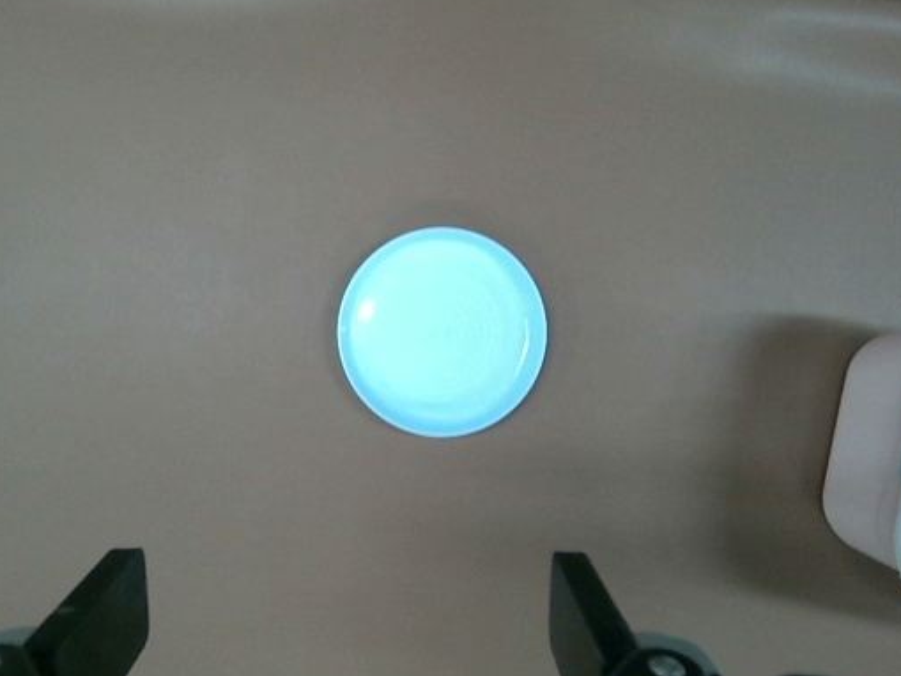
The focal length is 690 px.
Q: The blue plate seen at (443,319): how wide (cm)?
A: It measures about 18 centimeters.
